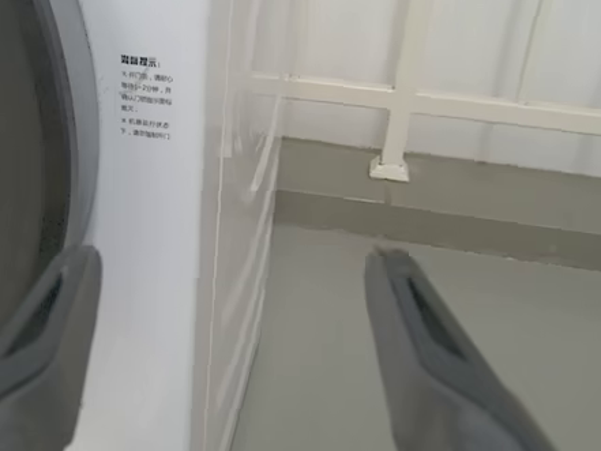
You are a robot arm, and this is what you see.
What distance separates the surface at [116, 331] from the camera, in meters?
0.426 m.
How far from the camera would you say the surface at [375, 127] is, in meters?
1.256 m.
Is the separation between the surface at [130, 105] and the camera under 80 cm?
Yes.
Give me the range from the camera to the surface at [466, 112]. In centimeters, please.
115.6 cm.
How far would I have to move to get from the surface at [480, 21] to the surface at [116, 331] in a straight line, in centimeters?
95.1 cm.
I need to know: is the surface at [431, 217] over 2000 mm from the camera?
No.
